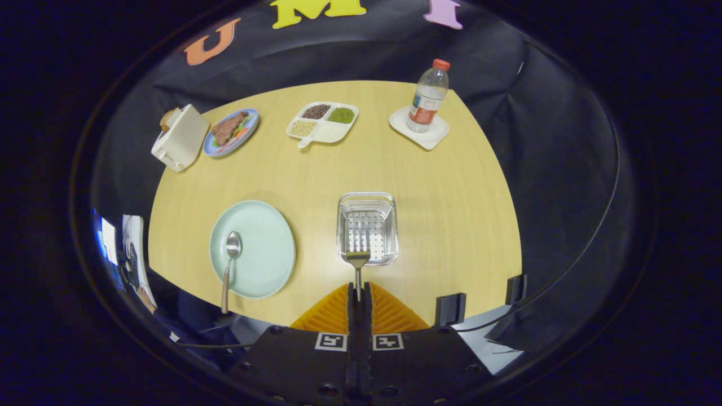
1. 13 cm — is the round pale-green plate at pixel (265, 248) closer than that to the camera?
no
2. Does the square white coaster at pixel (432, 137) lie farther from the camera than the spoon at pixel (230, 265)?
yes
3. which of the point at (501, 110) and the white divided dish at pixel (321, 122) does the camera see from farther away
the point at (501, 110)
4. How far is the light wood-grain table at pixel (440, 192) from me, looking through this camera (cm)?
35.3 cm
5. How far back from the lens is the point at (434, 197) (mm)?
349 mm
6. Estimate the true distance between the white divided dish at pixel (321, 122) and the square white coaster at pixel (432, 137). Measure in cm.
27.8 cm
